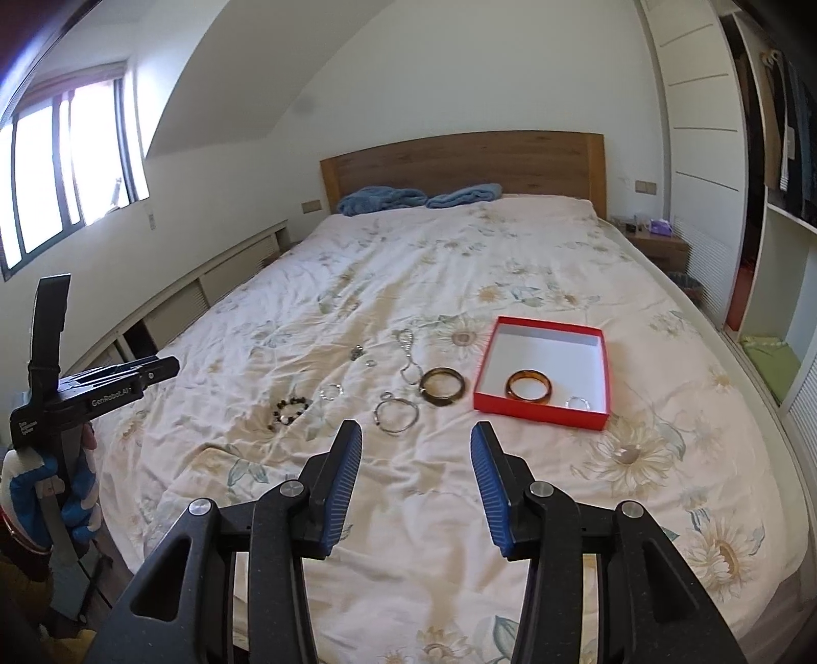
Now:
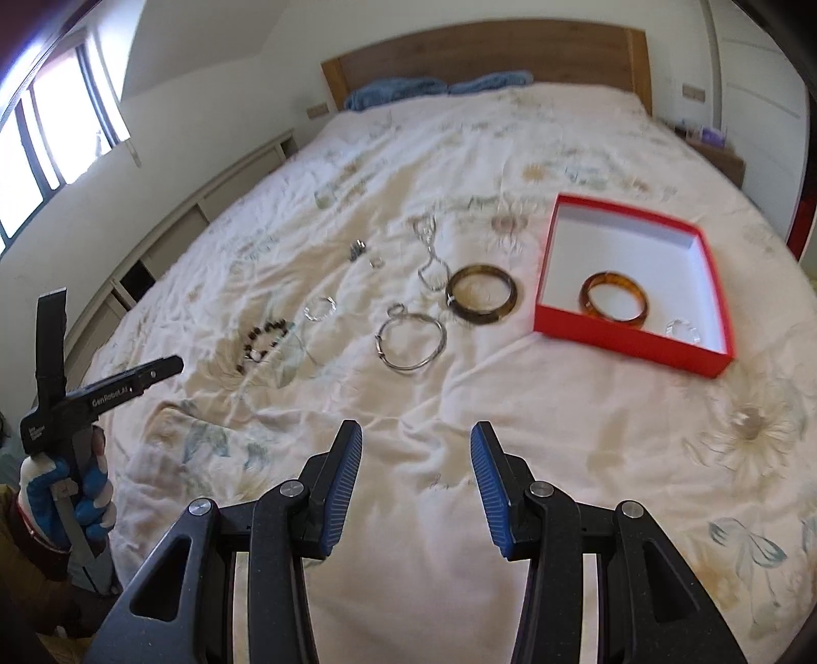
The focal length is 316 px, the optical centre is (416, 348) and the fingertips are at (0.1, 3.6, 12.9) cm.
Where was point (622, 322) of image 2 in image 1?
[531, 400]
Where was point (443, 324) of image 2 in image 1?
[417, 406]
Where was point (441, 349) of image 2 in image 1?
[415, 420]
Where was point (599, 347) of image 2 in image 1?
[514, 416]
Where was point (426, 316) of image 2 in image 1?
[406, 401]
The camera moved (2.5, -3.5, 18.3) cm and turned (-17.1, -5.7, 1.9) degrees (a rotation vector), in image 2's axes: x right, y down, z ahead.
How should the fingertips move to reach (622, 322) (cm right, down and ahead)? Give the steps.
In image 1: (531, 400)
Lens distortion: too large to triangulate
Depth by eye ≈ 25.1 cm
Right of the camera ≈ 19.5 cm
Down from the camera ≈ -2.5 cm
Offset = (right, down, depth) − fingertips = (19.5, -2.5, 25.1) − (0.1, 3.6, 12.9) = (19.4, -6.1, 12.2) cm
Between the fingers? no
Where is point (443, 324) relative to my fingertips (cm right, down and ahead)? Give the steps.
In image 1: (417, 406)
Lens distortion: too large to triangulate
Depth by eye ≈ 32.0 cm
Right of the camera = (x − centre x) × depth / focal length = (443 − 416) × 32.0 / 316 = 2.7 cm
Down from the camera = (y − centre y) × depth / focal length = (324 − 348) × 32.0 / 316 = -2.4 cm
Offset = (right, down, depth) − fingertips = (2.7, -2.4, 32.0) − (0.1, 3.6, 12.9) = (2.6, -6.0, 19.1) cm
Between the fingers? no
